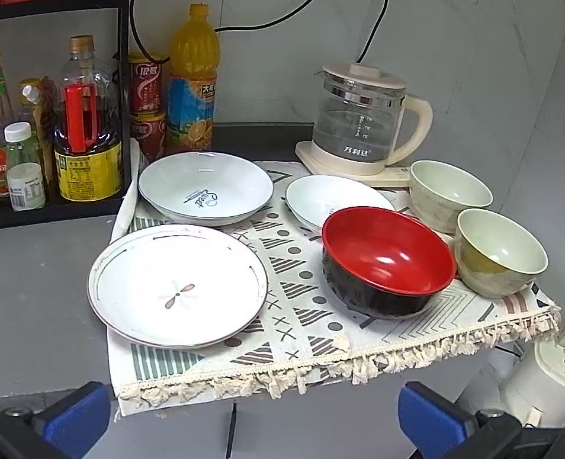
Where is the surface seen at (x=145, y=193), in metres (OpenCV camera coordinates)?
(-0.196, -0.055, 0.613)

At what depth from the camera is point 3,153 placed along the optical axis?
0.541 metres

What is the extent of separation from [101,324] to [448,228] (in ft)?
1.779

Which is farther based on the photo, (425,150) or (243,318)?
(425,150)

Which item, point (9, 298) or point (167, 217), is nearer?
point (9, 298)

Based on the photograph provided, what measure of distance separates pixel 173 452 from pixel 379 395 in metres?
0.315

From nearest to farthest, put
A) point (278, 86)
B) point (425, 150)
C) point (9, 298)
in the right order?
point (9, 298), point (278, 86), point (425, 150)

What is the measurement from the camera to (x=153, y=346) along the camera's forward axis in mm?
397

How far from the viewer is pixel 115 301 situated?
45.7cm

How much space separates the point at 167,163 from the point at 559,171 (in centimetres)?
107.8

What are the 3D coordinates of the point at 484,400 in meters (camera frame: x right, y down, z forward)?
(0.511, 0.409, 0.956)

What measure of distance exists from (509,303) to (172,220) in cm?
51.1

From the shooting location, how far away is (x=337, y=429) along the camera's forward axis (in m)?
0.652

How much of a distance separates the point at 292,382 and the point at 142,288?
0.201 meters

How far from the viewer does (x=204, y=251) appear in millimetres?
543

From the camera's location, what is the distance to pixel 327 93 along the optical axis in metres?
0.731

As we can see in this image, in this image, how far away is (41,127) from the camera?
551 mm

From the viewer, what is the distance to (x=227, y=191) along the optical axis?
700mm

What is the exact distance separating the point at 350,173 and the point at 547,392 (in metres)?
0.687

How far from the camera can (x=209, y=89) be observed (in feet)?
2.274

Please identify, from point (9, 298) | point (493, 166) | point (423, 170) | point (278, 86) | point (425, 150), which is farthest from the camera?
point (493, 166)

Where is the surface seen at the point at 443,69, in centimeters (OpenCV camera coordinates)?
(37.6, -38.0, 93.9)
